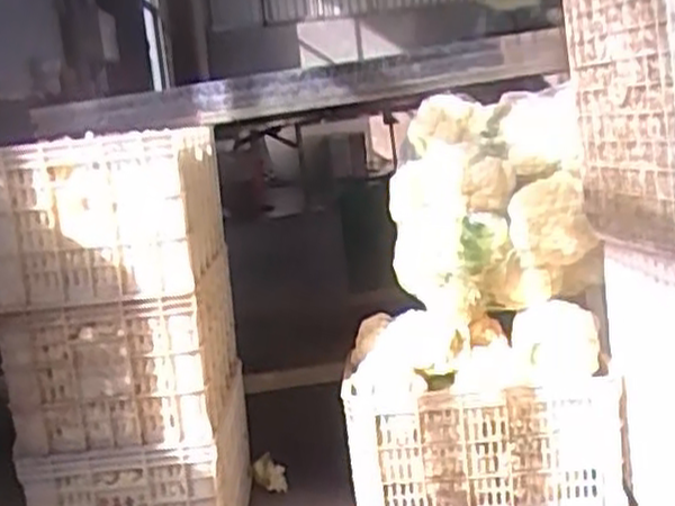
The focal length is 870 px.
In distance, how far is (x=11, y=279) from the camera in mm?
1488

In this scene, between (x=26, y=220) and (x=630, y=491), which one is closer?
(x=26, y=220)

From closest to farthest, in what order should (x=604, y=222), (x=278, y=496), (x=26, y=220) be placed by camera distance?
(x=26, y=220), (x=604, y=222), (x=278, y=496)

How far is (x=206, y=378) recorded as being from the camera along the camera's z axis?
5.091 ft

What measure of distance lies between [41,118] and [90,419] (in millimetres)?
1014

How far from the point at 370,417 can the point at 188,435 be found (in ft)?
1.21

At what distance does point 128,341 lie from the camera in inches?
59.22

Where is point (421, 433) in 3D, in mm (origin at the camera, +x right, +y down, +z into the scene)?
(158, 340, 1644)

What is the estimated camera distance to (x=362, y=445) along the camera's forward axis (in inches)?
66.70

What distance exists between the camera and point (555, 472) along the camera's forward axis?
166.7cm

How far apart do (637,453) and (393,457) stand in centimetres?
45.9

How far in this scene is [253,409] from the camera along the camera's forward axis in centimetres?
210.5

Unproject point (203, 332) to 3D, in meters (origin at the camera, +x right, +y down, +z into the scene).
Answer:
(-0.239, 0.141, 1.552)

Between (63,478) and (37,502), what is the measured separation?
69 millimetres

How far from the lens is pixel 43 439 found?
1519mm

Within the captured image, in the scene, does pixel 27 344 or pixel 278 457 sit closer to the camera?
pixel 27 344

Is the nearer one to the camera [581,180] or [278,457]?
[581,180]

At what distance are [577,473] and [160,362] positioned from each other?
807 millimetres

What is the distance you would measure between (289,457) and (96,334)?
69.4cm

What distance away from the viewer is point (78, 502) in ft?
5.02

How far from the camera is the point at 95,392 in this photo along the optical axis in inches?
59.26

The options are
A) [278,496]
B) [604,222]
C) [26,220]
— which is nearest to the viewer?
[26,220]

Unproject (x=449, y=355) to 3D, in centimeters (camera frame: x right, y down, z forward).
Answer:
(22.1, 20.3, 172.0)
